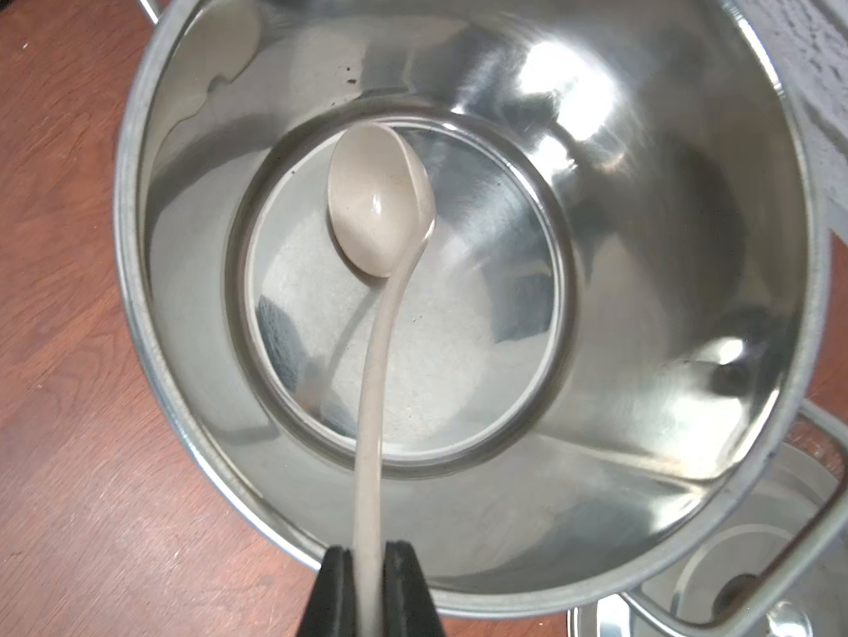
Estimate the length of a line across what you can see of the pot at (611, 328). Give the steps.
Actual size ≈ 24.9 cm
Edge pixels: (123, 297), (825, 297)
Size in the image = 825 - 123 = 702 px
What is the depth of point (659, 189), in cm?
23.0
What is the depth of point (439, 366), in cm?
31.0
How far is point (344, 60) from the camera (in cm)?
26.6
